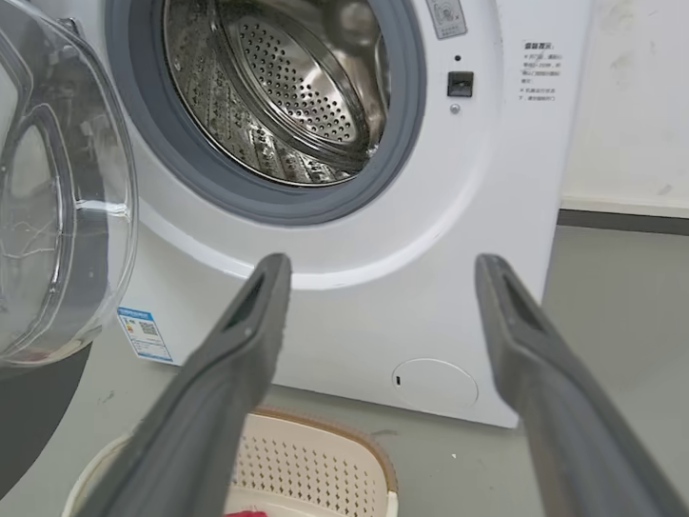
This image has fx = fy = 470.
Find the depth of the surface at (300,337). In metres, please. Number only.
0.641

the depth at the surface at (527,125)? In metres, please. Number only.
0.390

Are the camera and the surface at (354,263) separated by more than 0.42 metres? (Y/N)
Y

Is the surface at (497,467) more than 0.3 metres from where the picture was taken? (Y/N)
Y

In this picture, how far from the camera is the surface at (233,173)? In metres, please. Number only.
0.608

Seen from the camera, which is farther off, the surface at (648,190) or the surface at (420,447)?
surface at (648,190)

